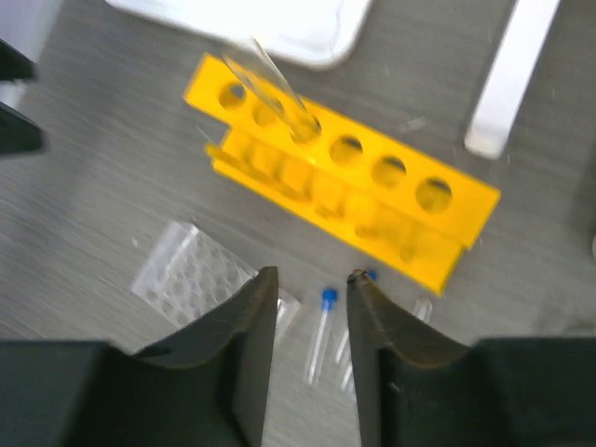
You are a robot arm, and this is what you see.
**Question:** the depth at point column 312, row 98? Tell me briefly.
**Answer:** Maybe 37 centimeters.

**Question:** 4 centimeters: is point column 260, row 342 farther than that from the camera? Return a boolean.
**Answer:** True

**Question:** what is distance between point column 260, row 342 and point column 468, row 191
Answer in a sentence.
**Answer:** My estimate is 19 centimeters.

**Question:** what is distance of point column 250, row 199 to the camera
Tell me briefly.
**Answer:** 38 centimeters.

